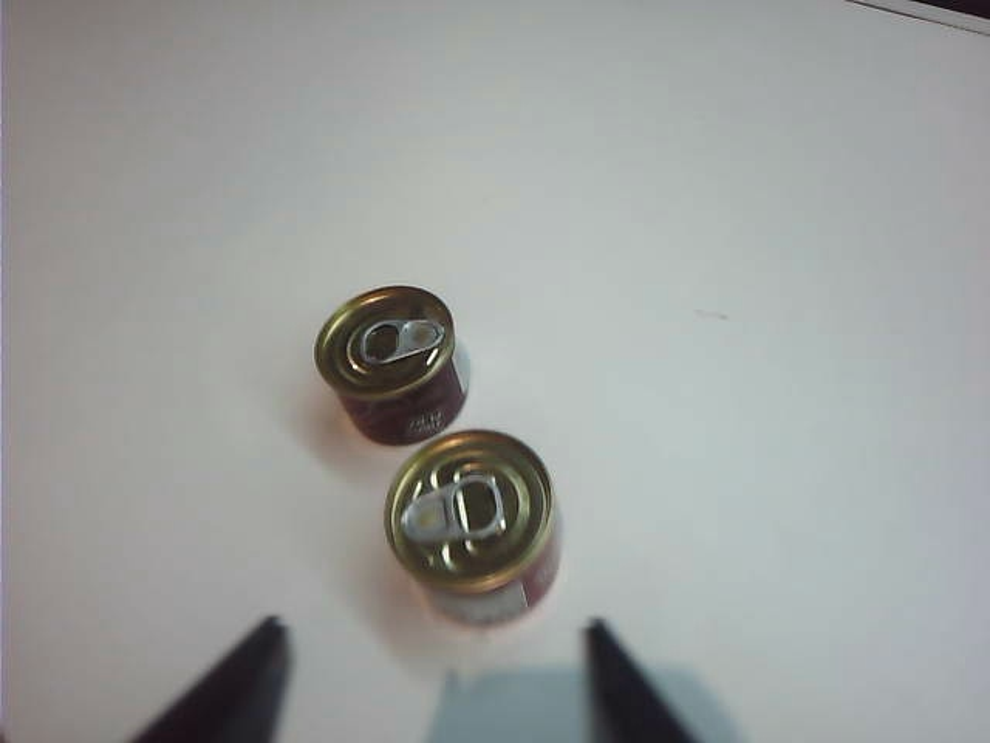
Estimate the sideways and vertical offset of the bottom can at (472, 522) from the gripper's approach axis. Left 3mm; down 74mm
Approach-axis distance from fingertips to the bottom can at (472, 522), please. Approximately 100mm
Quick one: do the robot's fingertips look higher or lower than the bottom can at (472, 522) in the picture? Lower
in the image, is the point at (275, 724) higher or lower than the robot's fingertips Lower
